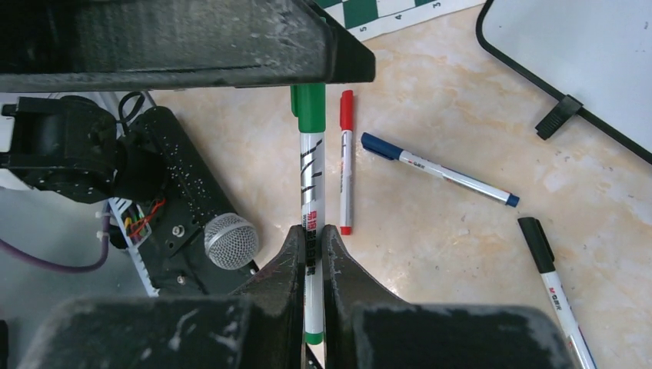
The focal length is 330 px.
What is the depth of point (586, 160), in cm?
24.7
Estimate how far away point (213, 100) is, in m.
0.411
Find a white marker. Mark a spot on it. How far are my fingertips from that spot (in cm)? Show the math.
Where the fingertips would meet: pixel (317, 232), depth ~ 14.9 cm
White marker: pixel (347, 95), depth ~ 32.7 cm
Forward = object depth - fingertip depth = 32.7 - 14.9 = 17.8 cm
Right of the fingertips ~ 2.4 cm
Down from the fingertips ~ -11.0 cm
Straight-line distance = sqrt(forward**2 + right**2 + down**2) = sqrt(17.8**2 + 2.4**2 + (-11.0)**2) = 21.1 cm
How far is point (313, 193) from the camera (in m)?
0.136
